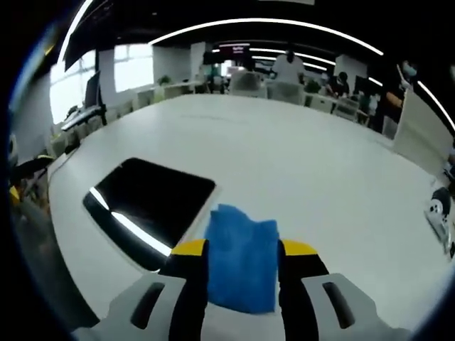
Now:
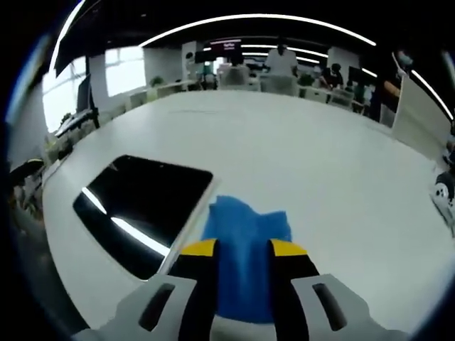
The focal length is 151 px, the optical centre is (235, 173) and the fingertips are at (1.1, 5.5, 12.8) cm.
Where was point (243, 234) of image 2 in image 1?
[238, 238]
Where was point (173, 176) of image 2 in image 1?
[178, 182]
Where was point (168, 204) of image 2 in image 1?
[174, 208]
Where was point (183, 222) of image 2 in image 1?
[187, 225]
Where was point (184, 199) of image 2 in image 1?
[188, 204]
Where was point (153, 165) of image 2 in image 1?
[160, 170]
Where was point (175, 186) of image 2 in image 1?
[181, 192]
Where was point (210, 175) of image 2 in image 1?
[212, 183]
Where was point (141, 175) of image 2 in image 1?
[148, 178]
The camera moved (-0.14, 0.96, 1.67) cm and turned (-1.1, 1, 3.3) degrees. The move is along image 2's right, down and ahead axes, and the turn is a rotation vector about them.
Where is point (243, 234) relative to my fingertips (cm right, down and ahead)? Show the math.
Match in image 1: (238, 238)
Lens distortion: small
With the camera's turn undone = (238, 238) rotated by (1.1, -1, -3.3) degrees = (239, 234)
Parallax in x = 239 - 243 = -4 px, too small to triangulate
Depth ≈ 10.8 cm
Right of the camera ≈ 0.6 cm
Down from the camera ≈ 4.7 cm
Offset = (right, down, depth) - fingertips = (0.6, 4.7, 10.8) - (1.1, 5.5, 12.8) = (-0.5, -0.8, -2.0) cm
Between the fingers? yes
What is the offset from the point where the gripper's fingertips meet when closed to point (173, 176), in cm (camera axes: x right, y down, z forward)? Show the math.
Match in image 1: (178, 182)
Lens distortion: small
With the camera's turn undone = (178, 182) rotated by (1.1, -1, -3.3) degrees = (176, 183)
Parallax in y = 183 - 176 = 7 px, too small to triangulate
Depth ≈ 19.7 cm
Right of the camera ≈ -8.6 cm
Down from the camera ≈ 0.4 cm
Offset = (right, down, depth) - fingertips = (-8.6, 0.4, 19.7) - (1.1, 5.5, 12.8) = (-9.7, -5.1, 6.9) cm
Between the fingers? no
